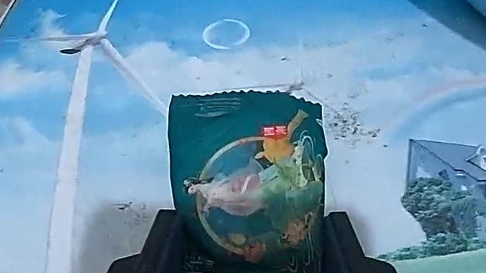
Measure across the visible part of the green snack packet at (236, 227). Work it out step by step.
Physical size ≈ 3.4 cm
Opposite edges: (188, 230), (322, 222)
Size in pixels = √((322 − 188)² + (230 − 222)²) = 134 px
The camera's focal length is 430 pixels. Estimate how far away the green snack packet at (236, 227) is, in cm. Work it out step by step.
Distance = focal length × physical size ÷ size in pixels = 430 × 3.4 ÷ 134 = 10.9 cm
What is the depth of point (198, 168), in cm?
10.7
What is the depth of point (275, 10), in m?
0.205
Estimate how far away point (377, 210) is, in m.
0.134
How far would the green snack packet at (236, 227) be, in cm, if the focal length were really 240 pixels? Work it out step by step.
Distance = focal length × physical size ÷ size in pixels = 240 × 3.4 ÷ 134 = 6.1 cm
